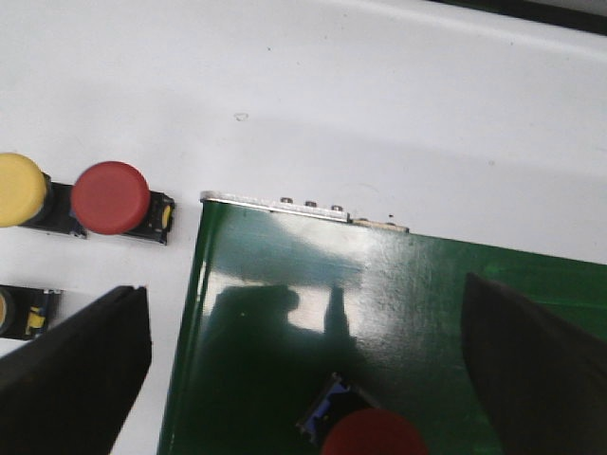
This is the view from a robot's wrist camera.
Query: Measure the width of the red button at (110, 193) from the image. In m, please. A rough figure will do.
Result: around 0.04 m
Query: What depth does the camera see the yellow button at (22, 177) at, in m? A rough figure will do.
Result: around 0.24 m
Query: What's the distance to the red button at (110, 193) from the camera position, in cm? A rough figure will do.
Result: around 24 cm
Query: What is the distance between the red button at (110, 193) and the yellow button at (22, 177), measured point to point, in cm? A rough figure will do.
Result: around 5 cm
